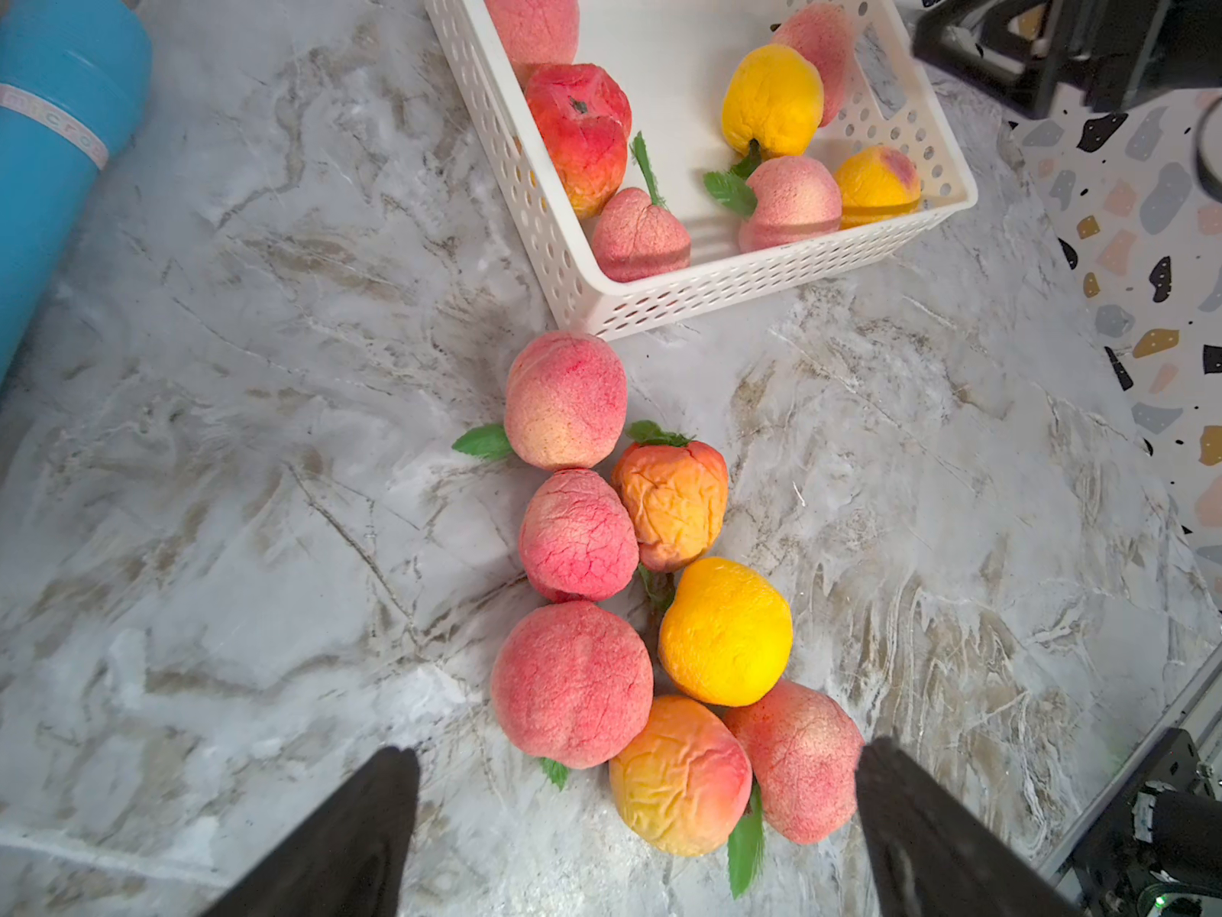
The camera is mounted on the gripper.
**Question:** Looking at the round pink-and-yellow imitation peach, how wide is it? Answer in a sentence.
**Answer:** Width-wise, the round pink-and-yellow imitation peach comes in at 69 mm.

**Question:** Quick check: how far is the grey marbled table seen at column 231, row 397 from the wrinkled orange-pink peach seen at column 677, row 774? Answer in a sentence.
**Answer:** From the grey marbled table to the wrinkled orange-pink peach seen at column 677, row 774 it is 264 mm.

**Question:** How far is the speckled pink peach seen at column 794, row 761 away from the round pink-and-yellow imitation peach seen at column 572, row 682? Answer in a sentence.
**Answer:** In the real scene, the speckled pink peach seen at column 794, row 761 and the round pink-and-yellow imitation peach are separated by 115 mm, point to point.

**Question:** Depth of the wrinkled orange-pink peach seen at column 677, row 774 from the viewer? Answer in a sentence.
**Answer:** The wrinkled orange-pink peach seen at column 677, row 774 sits 230 mm from the camera.

